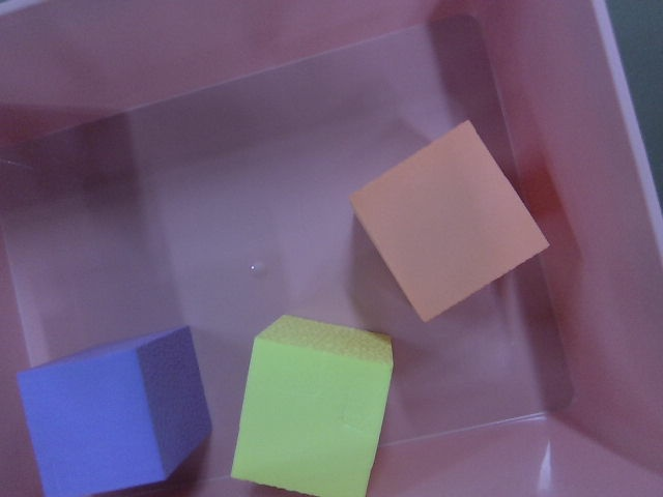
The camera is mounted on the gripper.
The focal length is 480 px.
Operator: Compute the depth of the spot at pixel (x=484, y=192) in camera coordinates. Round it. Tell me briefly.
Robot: The camera is 20 cm from the spot at pixel (x=484, y=192).
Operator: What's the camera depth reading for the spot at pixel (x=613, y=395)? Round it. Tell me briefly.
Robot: Depth: 21 cm.
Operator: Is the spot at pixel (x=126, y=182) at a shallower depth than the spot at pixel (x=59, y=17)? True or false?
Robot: False
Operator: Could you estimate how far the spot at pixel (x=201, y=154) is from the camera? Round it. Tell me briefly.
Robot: It's 28 cm away.
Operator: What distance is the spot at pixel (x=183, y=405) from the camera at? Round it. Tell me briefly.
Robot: Around 25 cm.
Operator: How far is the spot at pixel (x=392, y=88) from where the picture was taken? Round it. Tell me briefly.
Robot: Around 27 cm.
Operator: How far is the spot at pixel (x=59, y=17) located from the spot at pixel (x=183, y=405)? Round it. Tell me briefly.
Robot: I'd say 19 cm.
